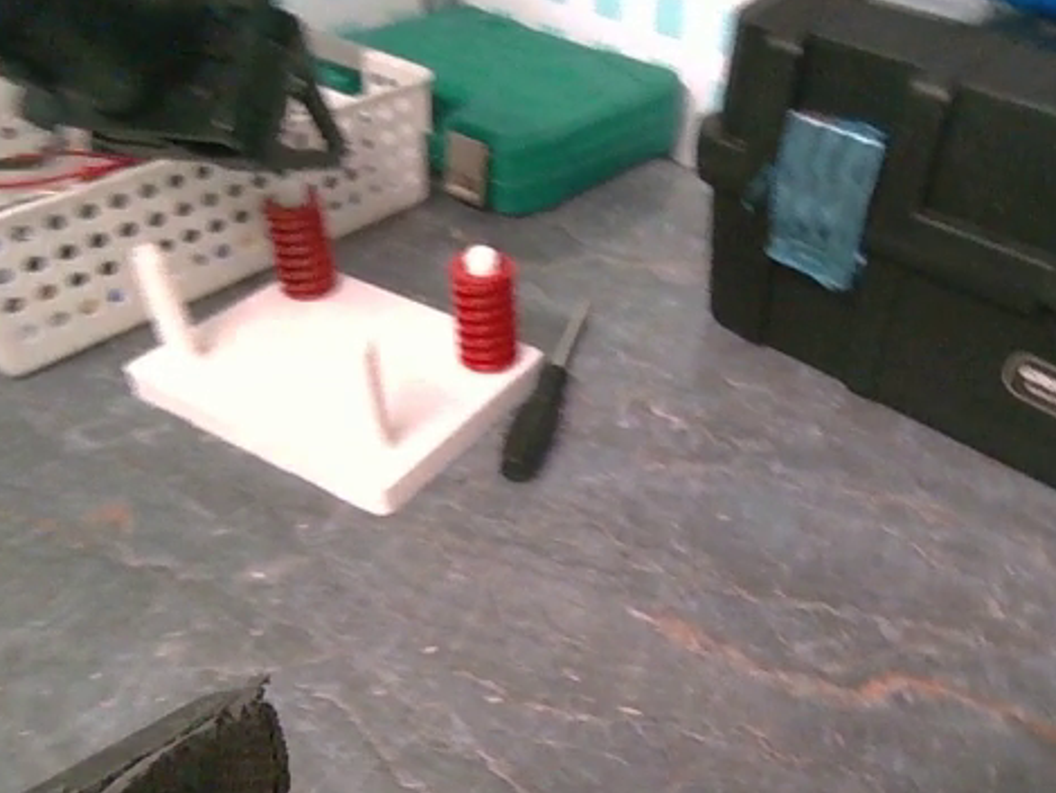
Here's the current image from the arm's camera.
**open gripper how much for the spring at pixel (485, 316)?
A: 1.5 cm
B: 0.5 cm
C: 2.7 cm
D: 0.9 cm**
C

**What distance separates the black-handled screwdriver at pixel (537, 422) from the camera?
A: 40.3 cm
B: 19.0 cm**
A

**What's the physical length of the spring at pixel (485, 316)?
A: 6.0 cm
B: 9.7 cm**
A

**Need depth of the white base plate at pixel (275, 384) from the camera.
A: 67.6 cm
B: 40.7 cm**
B

